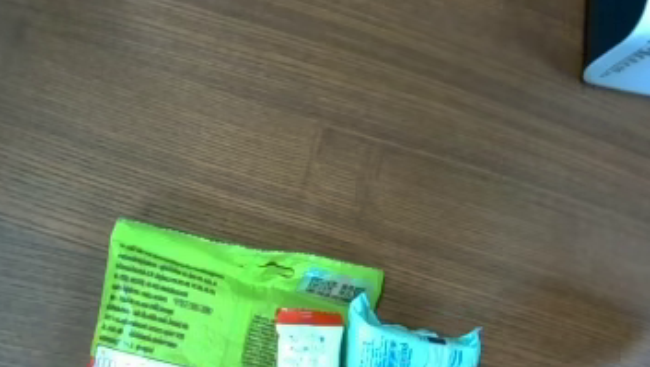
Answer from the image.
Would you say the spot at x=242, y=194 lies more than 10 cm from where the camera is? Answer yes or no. Yes.
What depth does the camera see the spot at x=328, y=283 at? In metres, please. 0.304 m.
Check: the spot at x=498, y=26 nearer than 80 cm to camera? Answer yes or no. Yes.
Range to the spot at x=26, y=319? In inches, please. 10.7 in.
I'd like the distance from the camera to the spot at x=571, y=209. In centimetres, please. 37.8 cm.
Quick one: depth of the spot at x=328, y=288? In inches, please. 11.9 in.
